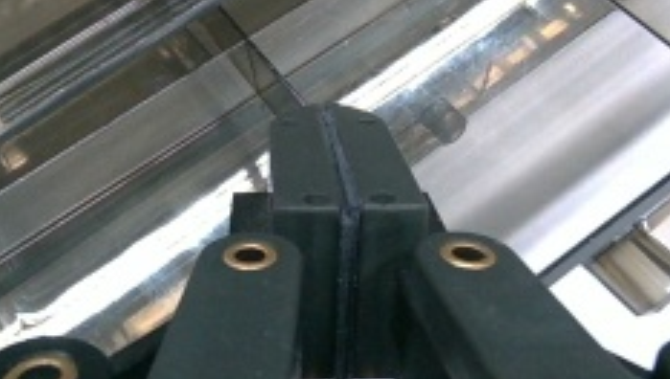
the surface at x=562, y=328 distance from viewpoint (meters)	0.066
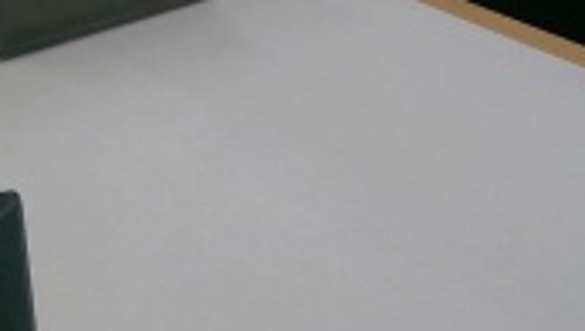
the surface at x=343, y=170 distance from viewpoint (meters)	0.263
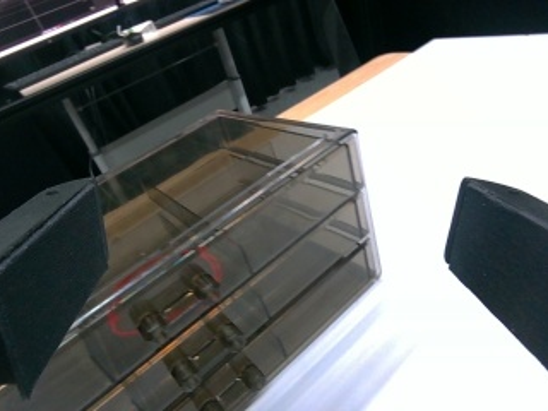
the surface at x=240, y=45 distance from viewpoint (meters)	2.031
